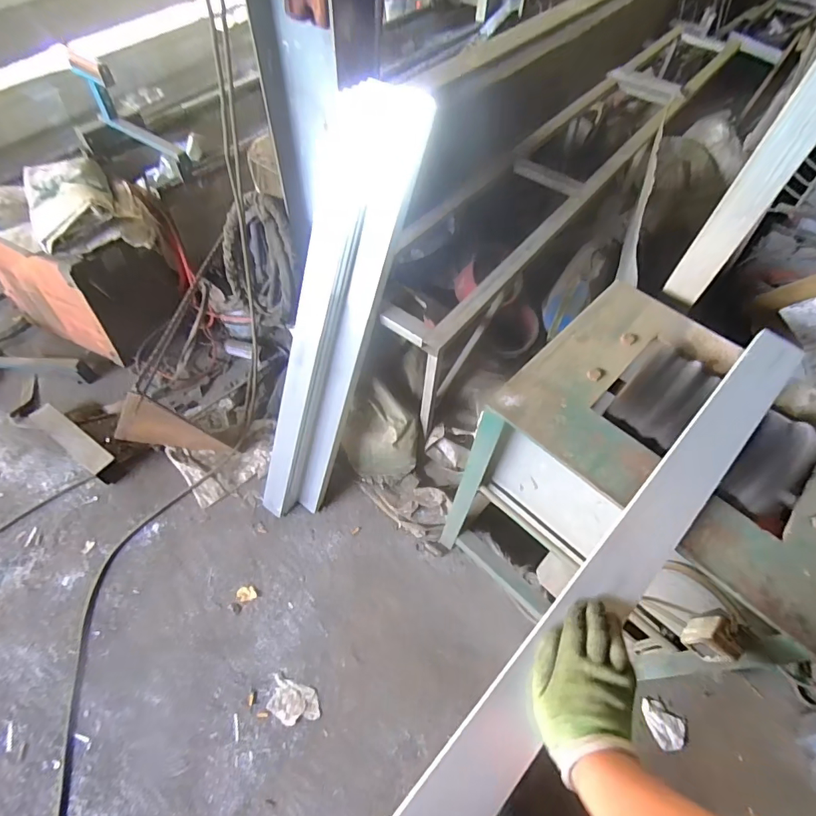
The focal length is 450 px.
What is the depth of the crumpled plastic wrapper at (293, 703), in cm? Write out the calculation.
Edges: (265, 705), (320, 705)
Real span ~ 14.4 cm
Span in pixels = 320 - 265 = 55 px
Depth = focal length * real span / span in pixels = 450 * 14.4 / 55 = 117.8 cm
